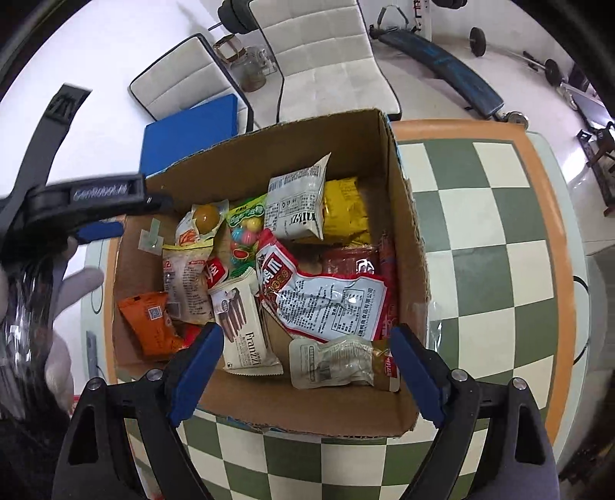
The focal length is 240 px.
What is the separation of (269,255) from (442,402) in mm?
190

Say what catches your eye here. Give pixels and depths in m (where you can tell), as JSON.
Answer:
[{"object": "clear pouch", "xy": [338, 362]}, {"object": "wafer pack", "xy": [241, 327], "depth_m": 0.237}, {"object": "desk", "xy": [496, 246], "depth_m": 0.203}, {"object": "box", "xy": [399, 215]}]

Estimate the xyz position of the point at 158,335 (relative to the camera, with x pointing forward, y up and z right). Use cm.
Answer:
(23.0, -8.7, -17.4)

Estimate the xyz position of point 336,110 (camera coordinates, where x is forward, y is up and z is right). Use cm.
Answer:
(64.4, 47.8, 9.8)

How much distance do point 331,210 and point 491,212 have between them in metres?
0.192

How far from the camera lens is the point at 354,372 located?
8.21 inches

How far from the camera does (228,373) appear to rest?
9.85 inches

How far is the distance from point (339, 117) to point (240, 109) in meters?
0.773

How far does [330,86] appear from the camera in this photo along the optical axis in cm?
68.0

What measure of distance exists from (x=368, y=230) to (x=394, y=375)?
0.468ft

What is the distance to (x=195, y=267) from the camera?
0.847 feet

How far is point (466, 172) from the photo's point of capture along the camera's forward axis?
8.94 inches

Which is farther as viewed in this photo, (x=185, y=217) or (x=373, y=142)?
(x=185, y=217)

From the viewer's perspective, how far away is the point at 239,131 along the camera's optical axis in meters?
0.730

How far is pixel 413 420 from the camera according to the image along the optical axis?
11.1cm

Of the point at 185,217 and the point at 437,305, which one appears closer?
the point at 437,305

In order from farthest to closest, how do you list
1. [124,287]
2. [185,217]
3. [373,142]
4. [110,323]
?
[110,323] > [185,217] > [124,287] > [373,142]

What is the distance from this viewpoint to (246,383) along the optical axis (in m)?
0.222
